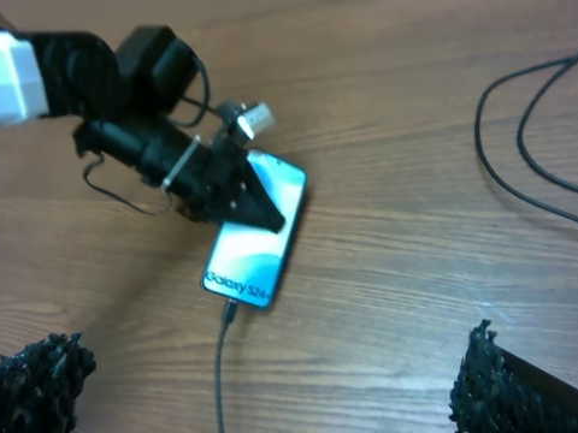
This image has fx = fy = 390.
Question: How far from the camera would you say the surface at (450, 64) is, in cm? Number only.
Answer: 48.9

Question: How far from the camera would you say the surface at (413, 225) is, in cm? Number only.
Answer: 41.0

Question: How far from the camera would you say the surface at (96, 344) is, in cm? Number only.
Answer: 47.0

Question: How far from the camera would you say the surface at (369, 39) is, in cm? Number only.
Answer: 55.7

